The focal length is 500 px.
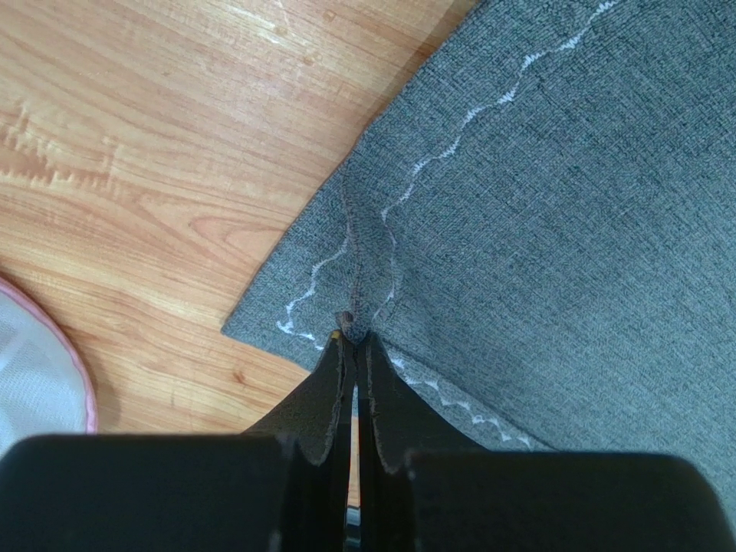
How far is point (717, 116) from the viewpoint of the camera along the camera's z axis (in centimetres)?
14.7

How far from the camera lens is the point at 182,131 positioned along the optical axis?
0.511 ft

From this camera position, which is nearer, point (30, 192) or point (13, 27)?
point (13, 27)

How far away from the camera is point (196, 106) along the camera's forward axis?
0.494 feet

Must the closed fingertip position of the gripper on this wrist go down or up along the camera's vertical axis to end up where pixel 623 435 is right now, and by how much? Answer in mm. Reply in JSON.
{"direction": "down", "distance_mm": 50}

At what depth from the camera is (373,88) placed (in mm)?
146

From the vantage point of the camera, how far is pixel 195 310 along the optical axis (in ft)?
0.67

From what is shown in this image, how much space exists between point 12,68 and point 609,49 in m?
0.17

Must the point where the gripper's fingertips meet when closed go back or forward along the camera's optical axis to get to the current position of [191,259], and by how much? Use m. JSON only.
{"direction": "forward", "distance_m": 0.039}

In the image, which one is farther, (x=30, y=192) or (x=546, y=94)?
(x=30, y=192)

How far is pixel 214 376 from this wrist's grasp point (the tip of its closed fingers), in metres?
0.11

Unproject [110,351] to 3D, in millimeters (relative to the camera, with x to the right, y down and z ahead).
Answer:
(-117, 34, 223)

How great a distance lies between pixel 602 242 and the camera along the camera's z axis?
172 mm

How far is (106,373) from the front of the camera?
0.764 feet

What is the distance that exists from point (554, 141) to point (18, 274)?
20.6 cm

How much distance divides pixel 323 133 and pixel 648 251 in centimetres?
11.7

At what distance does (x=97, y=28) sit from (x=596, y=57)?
14.0 cm

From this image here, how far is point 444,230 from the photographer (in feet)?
0.55

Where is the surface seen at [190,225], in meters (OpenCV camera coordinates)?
(-0.064, -0.018, 0.178)

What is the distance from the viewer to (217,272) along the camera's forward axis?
19.2 cm

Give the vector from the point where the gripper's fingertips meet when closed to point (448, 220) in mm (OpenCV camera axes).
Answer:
(30, -39, 17)

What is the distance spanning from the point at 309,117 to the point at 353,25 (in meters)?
0.03

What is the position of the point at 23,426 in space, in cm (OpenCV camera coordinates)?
(-14.3, 6.2, 20.1)

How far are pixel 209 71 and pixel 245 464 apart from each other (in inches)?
5.45
